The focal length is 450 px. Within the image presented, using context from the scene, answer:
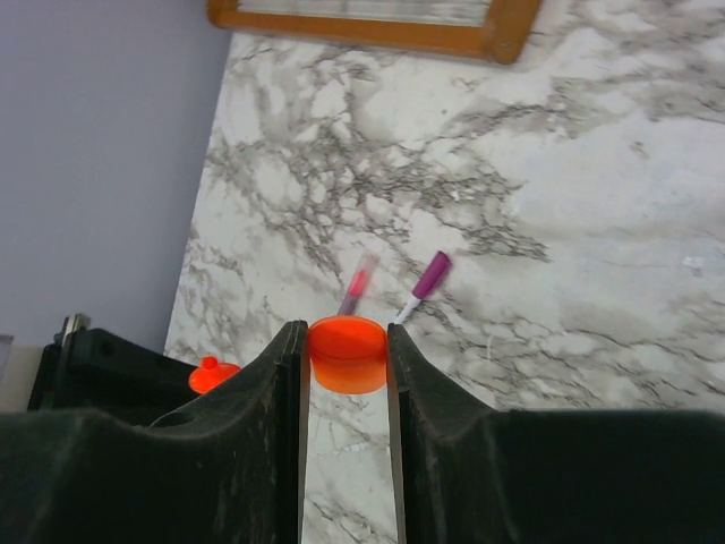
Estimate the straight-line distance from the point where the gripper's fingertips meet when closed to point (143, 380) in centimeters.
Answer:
14.4

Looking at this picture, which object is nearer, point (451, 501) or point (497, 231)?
point (451, 501)

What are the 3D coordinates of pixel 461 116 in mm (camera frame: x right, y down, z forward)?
(75, -125, 348)

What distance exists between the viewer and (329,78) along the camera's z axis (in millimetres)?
468

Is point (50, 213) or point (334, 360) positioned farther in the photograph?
point (50, 213)

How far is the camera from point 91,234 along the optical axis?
0.644 m

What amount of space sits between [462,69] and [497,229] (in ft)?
0.440

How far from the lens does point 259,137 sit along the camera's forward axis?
1.835ft

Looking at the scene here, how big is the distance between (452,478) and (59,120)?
0.703 metres

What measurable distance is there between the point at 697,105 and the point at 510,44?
0.403 feet

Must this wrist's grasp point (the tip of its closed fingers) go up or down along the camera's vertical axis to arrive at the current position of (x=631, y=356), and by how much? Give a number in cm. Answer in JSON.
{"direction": "down", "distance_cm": 2.8}

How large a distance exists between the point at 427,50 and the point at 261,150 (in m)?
0.272

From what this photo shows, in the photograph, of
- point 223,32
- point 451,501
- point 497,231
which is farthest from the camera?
point 223,32

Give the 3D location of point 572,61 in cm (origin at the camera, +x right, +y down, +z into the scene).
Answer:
(13.6, -14.0, 28.9)

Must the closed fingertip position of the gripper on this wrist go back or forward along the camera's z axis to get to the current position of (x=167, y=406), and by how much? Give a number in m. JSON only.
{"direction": "forward", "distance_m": 0.100}

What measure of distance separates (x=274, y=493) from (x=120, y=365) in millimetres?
179

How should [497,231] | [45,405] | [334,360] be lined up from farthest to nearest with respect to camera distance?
[497,231] > [45,405] > [334,360]

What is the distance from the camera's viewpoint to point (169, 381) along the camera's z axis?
0.243 meters

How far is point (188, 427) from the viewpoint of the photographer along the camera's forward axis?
6.5cm

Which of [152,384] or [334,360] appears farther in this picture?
[152,384]

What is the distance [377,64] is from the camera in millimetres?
417

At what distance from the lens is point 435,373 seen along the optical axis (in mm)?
97

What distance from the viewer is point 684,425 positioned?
33mm

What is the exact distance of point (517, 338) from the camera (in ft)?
1.002

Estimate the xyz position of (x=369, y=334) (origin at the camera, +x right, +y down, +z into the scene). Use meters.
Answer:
(0.001, 0.019, 0.141)

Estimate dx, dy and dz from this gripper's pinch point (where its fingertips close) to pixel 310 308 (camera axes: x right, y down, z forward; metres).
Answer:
(-0.052, 0.016, 0.318)

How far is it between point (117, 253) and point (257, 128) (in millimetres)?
309
